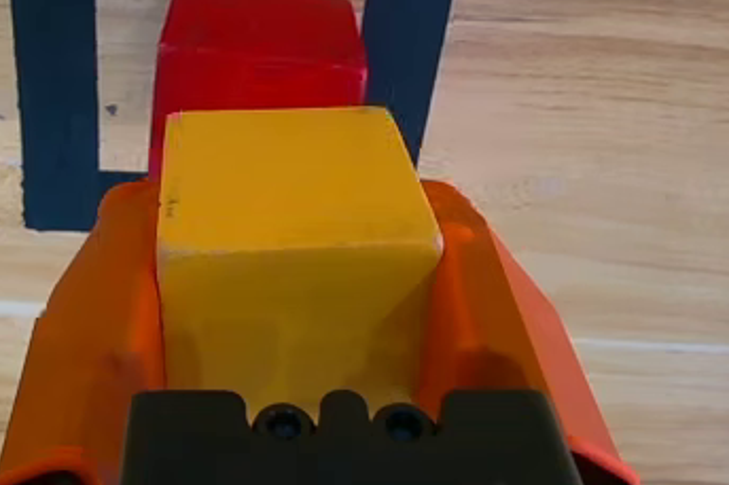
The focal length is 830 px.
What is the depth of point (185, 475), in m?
0.073
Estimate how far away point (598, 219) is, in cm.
22.2
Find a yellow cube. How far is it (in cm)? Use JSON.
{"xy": [291, 236], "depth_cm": 11.6}
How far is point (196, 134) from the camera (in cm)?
13.5
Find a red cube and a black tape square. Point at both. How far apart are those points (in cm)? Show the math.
Red cube: pixel (257, 47), depth ≈ 15.5 cm
Black tape square: pixel (51, 22), depth ≈ 19.5 cm
Difference in the image plane ≈ 4.9 cm
Depth difference = 19.5 - 15.5 = 4.0 cm
Distance = sqrt(difference in the image plane^2 + depth difference^2) = sqrt(4.9^2 + 4.0^2) = 6.3 cm
